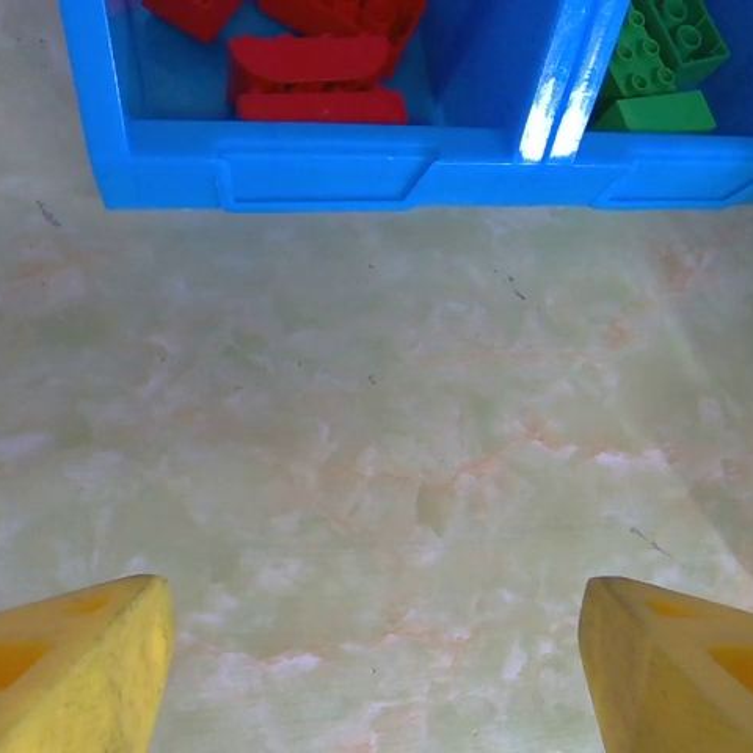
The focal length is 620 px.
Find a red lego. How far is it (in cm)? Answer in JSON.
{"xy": [377, 105], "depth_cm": 23.6}
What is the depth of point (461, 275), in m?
0.267
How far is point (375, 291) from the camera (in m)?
0.255
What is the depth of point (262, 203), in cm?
22.4
